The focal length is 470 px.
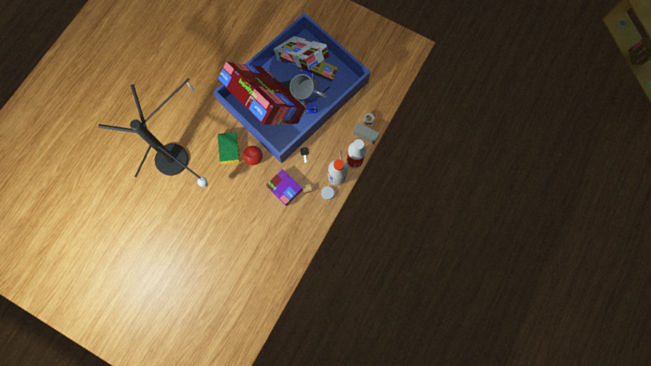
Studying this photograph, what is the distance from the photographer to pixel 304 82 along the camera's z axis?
4.855ft

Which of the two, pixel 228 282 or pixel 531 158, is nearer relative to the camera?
pixel 228 282

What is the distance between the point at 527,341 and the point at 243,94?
184.1cm

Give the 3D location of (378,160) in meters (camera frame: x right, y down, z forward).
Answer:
(0.280, -0.118, 2.481)

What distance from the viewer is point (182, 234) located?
1423 mm

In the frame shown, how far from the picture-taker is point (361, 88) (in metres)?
1.545

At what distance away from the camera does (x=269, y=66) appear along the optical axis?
1.564 metres

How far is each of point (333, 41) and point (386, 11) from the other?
53.25 inches

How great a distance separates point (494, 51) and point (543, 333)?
5.026 ft

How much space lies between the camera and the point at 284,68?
1.562m

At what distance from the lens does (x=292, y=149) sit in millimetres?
1457

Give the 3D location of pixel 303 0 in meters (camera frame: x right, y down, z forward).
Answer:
(-0.077, -0.638, 1.631)

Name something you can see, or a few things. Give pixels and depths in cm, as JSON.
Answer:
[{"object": "cap", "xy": [327, 192], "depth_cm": 145.0}, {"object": "block", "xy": [365, 133], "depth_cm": 147.2}, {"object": "bottle", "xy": [356, 154], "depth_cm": 135.9}, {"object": "box", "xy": [304, 52], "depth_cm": 144.3}]

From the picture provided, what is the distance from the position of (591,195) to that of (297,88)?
181.0 cm

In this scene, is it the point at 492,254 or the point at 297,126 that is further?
the point at 492,254

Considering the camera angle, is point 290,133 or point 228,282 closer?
point 228,282

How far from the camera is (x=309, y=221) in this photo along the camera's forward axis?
4.718 ft

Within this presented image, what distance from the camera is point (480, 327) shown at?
227.7 cm
